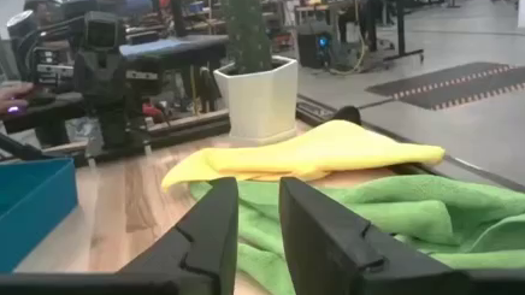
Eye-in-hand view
[request] Per the end effector's camera, does it need to go up or down to point at the green towel at (482,225)? Use a full sentence.
[reply] In the wrist camera image, pointing straight at the green towel at (482,225) requires the gripper to move down.
[request] What's the approach-axis offset to the green towel at (482,225) from the fingertips? Use a full sentence.
[reply] Projected onto the approach axis, the distance from the fingertips to the green towel at (482,225) comes to 0.192m.
[request] Looking down from my wrist, is the green towel at (482,225) off to my left? Return a boolean.
[reply] false
